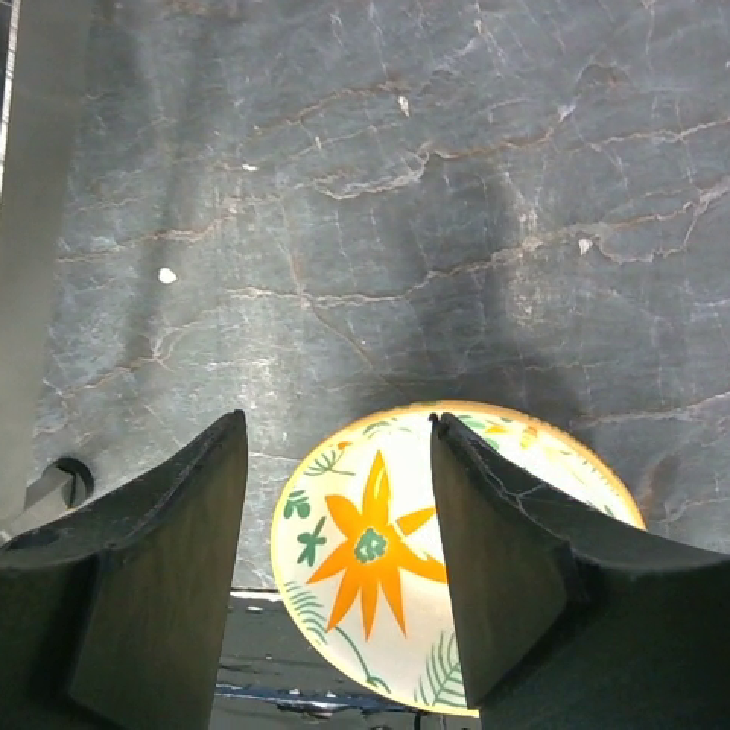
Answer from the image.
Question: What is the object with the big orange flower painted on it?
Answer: It is a plate or shallow bowl with a floral design.

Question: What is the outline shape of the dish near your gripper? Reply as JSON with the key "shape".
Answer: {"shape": "round"}

Question: How far does the hand need to go straight ahead to be even with the spot @ column 26, row 274? Answer in centimetres. Round it. Say it as you would aloud.
Answer: Five centimetres.

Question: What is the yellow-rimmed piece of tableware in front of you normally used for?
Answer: Serving or holding food

Question: Lateral offset direction of the floral bowl @ column 368, row 555 relative to the TCP: left or right?
Answer: Right.

